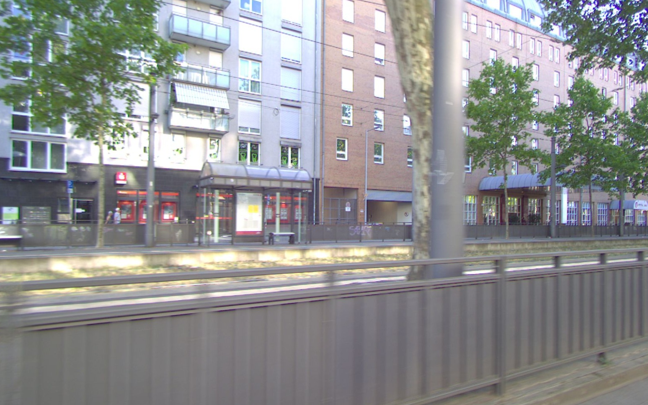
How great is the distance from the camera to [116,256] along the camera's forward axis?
11705 mm

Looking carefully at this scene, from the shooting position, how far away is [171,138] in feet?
95.1

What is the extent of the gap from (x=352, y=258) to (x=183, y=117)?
16.6m

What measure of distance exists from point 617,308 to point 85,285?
9.29 metres

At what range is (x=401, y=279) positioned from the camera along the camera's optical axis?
7612mm

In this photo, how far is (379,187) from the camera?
3602 centimetres

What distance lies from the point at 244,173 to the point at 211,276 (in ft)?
20.8

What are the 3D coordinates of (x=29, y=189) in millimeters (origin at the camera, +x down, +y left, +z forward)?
(-688, 16278, 22461)

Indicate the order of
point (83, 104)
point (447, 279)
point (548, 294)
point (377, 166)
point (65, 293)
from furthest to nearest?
point (377, 166), point (83, 104), point (65, 293), point (548, 294), point (447, 279)

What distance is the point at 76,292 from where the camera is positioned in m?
7.97

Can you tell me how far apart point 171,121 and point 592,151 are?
95.7 feet

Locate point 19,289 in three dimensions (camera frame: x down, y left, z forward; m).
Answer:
(1.69, 6.21, 8.24)

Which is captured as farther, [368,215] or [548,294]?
[368,215]

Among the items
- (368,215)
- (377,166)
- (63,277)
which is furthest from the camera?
(368,215)

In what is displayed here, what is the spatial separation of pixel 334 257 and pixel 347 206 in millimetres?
19694

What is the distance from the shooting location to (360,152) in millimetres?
34922

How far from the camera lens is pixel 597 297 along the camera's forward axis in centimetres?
365

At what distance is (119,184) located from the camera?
2487 cm

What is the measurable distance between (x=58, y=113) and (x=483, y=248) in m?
18.1

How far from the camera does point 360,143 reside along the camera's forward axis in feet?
115

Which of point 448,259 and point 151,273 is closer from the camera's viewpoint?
point 448,259

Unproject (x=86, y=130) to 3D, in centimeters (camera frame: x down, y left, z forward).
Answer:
(-240, 827, 1424)

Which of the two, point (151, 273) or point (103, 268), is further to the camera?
point (103, 268)
